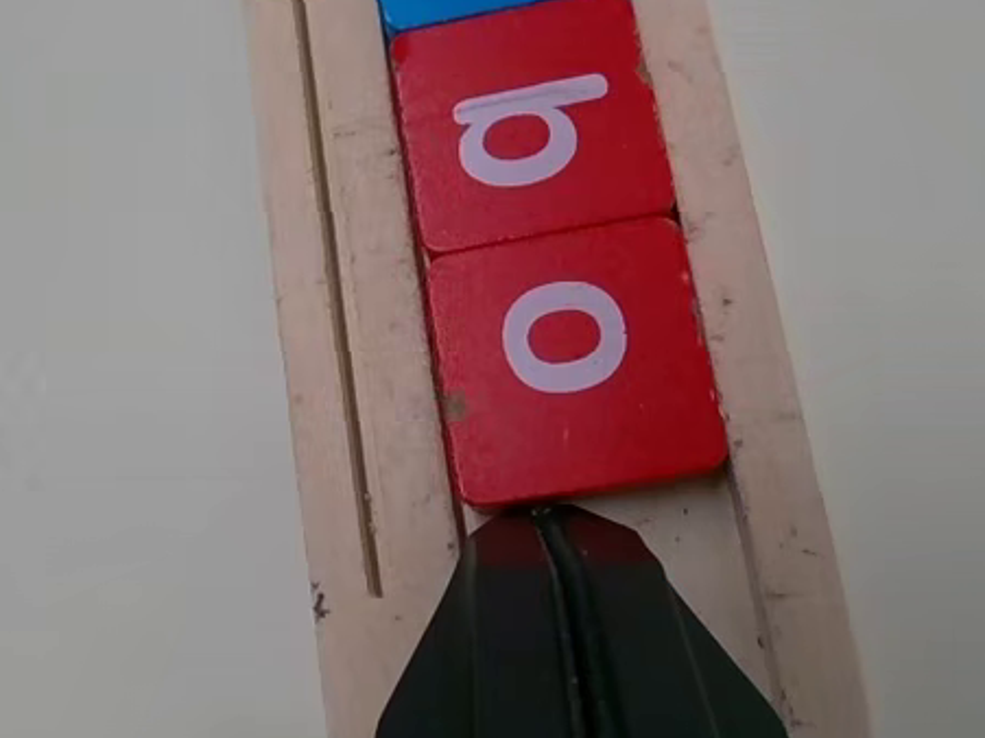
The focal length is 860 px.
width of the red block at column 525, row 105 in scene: 0.030m
